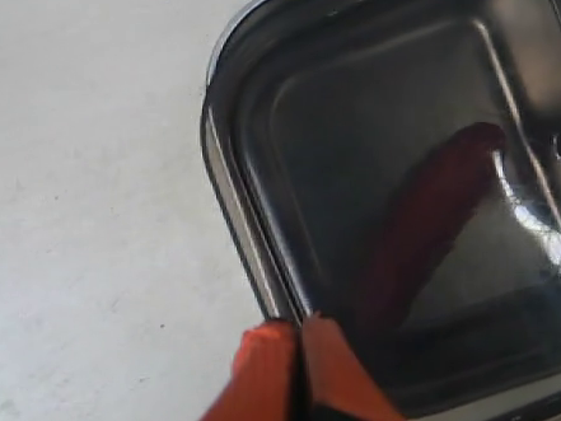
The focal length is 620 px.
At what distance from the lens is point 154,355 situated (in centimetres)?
26.6

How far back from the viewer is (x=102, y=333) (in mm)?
268

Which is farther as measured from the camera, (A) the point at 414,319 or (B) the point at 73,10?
(B) the point at 73,10

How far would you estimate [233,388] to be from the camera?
90 mm

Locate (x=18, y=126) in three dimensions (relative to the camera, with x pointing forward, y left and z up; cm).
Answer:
(27.5, 11.4, 3.6)

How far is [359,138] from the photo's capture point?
0.26 meters

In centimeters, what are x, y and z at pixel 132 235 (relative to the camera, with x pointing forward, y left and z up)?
(26.9, 6.3, -1.1)

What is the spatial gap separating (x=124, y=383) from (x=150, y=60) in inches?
5.45

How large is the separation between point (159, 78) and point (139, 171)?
0.136ft

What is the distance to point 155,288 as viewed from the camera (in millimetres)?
268

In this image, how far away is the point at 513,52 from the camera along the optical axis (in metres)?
0.25

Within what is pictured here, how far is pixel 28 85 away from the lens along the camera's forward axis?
27.6cm

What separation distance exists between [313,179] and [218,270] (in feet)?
0.18

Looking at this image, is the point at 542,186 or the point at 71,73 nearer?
the point at 542,186

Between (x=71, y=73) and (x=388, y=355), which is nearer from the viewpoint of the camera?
(x=388, y=355)

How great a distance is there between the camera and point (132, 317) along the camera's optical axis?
268 millimetres

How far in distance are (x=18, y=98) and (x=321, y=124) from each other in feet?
0.43

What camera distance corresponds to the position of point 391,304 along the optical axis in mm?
256

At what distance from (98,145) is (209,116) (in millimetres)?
51

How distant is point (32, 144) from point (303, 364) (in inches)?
8.45

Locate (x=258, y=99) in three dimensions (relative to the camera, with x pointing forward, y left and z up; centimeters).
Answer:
(26.4, 0.9, 4.7)
